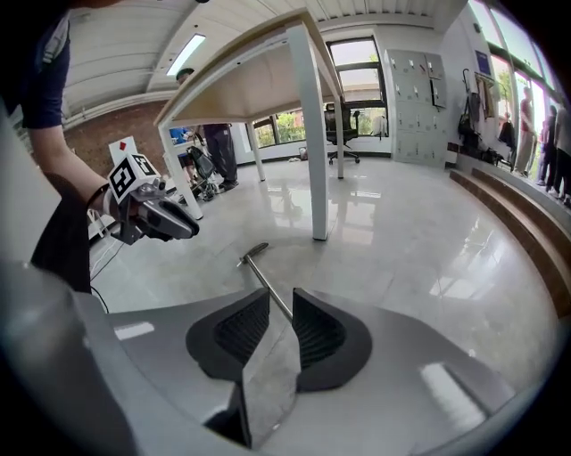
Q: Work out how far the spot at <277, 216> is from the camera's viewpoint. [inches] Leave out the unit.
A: 28.8
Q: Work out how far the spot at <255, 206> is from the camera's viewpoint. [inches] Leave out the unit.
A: 35.9
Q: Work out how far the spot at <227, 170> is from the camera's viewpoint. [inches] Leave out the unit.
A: 57.0
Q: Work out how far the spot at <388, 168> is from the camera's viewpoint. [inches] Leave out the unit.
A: 51.6
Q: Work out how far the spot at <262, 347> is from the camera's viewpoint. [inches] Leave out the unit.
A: 9.3
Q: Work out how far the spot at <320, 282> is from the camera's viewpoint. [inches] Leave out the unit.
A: 14.2
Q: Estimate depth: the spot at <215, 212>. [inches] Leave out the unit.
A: 37.5
